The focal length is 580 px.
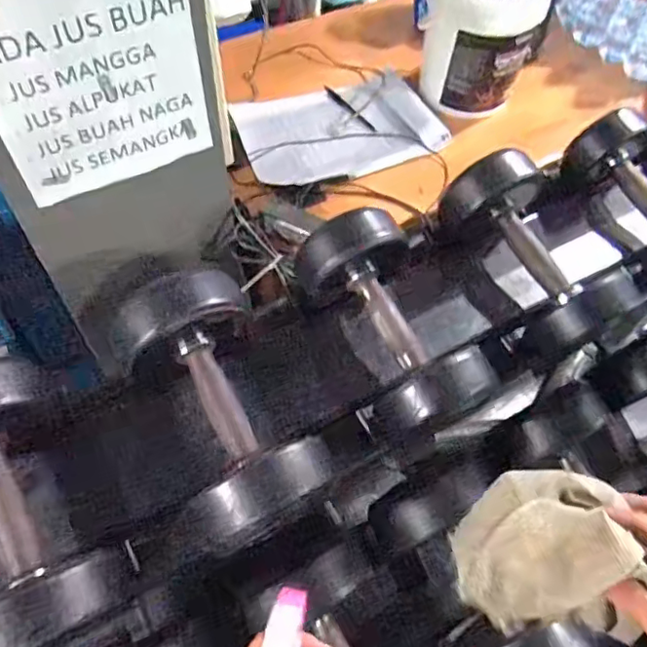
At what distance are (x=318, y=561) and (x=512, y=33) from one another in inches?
33.85

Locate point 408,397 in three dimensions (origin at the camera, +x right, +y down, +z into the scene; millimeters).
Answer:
(85, 73, 575)

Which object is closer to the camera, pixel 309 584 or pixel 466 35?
pixel 309 584

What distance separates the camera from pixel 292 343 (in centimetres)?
67.1

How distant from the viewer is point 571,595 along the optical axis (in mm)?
346

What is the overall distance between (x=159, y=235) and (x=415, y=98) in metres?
0.548

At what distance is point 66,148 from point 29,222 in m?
0.100

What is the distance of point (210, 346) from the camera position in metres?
0.596

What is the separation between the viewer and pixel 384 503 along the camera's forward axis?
75.5cm

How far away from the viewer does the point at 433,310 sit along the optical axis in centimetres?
73.6

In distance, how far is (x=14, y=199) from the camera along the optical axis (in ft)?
2.054

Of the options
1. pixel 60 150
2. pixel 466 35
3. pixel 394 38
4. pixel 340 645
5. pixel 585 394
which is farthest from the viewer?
pixel 394 38

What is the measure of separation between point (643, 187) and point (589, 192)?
6.8cm

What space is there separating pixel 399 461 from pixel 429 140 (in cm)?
55.0

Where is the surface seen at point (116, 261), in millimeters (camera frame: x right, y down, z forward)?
(-268, -80, 751)

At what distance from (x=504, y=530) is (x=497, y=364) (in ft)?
1.224

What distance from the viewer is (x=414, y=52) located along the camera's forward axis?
4.011 feet

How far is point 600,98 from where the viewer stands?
1217 mm

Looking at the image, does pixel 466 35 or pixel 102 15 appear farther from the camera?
pixel 466 35

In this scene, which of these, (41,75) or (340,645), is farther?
(340,645)

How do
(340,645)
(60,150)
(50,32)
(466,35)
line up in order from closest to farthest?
1. (50,32)
2. (60,150)
3. (340,645)
4. (466,35)

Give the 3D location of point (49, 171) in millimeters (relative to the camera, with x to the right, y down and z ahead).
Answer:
(-293, -162, 619)

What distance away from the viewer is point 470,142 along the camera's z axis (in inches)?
38.62
